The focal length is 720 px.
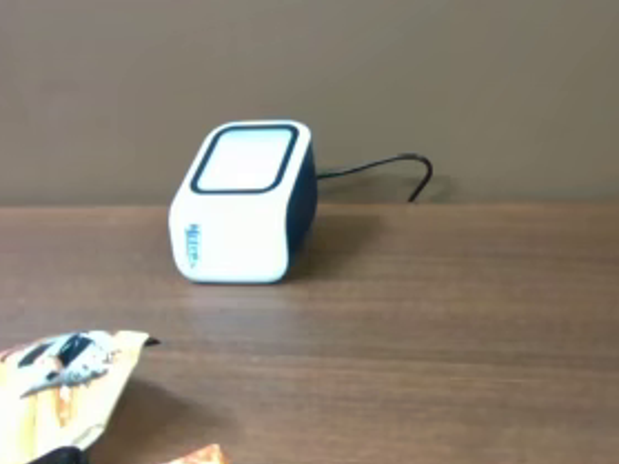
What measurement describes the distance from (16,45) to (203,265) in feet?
1.012

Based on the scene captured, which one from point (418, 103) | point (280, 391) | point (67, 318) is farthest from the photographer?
point (418, 103)

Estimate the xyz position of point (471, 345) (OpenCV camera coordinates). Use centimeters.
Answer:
(9.9, 6.9, 43.1)

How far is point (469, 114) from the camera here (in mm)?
598

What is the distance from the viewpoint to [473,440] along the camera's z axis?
35.9 centimetres

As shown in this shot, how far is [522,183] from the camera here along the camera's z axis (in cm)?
60.8

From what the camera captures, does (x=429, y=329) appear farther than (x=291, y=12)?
No

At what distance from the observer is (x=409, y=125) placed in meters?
0.620

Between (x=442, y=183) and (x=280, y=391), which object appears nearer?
(x=280, y=391)

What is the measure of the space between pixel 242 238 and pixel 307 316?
0.078 m

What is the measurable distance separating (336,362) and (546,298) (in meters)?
0.146

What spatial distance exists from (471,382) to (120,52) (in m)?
0.447

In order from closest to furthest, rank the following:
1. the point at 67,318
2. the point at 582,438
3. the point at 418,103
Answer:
the point at 582,438 → the point at 67,318 → the point at 418,103

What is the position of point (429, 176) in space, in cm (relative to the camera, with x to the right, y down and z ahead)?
(10.7, -4.9, 63.4)

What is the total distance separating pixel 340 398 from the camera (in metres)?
0.408

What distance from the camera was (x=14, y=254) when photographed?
658 millimetres

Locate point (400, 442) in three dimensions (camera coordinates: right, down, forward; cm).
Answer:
(4.7, 10.8, 36.8)

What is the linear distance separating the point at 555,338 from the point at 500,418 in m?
0.079

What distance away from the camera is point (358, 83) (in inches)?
24.35

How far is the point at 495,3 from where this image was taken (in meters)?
0.552

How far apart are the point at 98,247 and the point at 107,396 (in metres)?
0.278

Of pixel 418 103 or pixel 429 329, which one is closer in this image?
pixel 429 329

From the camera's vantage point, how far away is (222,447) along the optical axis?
1.280 feet
